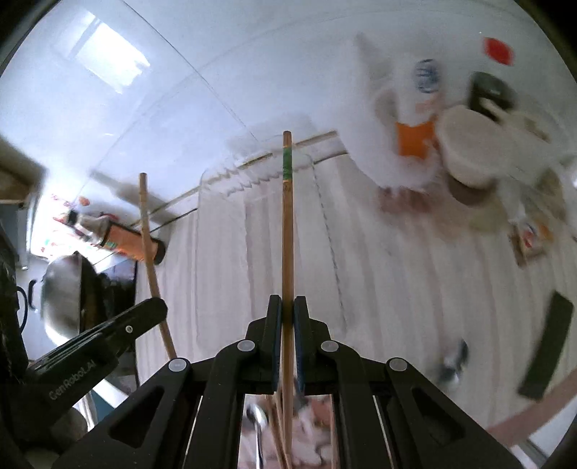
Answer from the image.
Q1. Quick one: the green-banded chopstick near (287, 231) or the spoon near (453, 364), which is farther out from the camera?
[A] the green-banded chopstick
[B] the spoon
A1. B

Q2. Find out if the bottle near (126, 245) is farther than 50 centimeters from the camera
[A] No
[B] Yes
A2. A

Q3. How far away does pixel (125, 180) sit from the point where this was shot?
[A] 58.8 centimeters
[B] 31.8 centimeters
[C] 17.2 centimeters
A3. B

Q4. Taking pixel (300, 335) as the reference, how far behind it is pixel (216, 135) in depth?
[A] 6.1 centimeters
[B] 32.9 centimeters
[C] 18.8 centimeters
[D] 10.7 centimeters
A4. C

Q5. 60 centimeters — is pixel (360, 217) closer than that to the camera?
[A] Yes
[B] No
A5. A

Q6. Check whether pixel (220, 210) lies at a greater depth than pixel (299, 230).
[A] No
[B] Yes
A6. B

